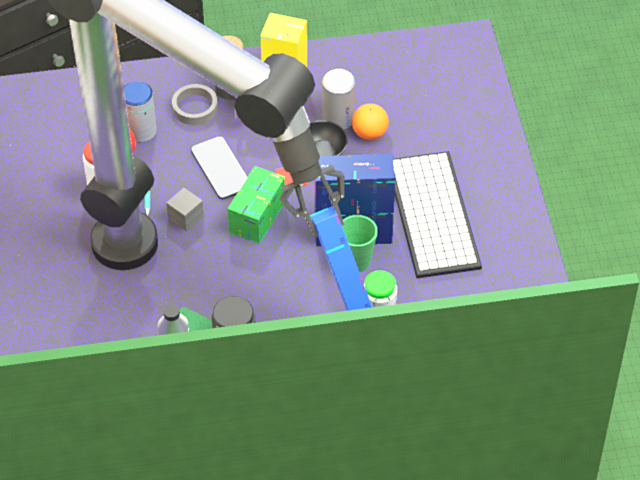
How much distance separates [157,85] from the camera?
4014 mm

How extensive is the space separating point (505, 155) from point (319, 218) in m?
0.671

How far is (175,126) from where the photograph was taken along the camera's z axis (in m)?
3.943

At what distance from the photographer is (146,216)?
12.304 ft

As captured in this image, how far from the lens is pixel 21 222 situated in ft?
12.423

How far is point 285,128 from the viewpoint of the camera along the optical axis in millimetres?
3226

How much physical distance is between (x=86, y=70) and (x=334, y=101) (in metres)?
0.704

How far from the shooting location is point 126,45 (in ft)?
15.494

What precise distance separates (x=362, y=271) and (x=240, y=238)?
10.01 inches

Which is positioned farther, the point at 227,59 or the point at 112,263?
the point at 112,263

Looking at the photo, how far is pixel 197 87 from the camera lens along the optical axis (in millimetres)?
3978

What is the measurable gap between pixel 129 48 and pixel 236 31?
65.7cm

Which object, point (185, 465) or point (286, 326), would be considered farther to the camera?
point (185, 465)

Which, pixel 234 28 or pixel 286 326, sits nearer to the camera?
pixel 286 326

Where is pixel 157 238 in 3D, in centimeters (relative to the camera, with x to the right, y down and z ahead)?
(-32.0, -0.3, 373.4)

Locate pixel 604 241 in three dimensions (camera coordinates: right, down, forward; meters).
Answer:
(0.729, 0.004, 4.866)

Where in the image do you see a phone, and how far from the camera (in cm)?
[220,167], 386.3 cm

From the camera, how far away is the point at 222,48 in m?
3.206
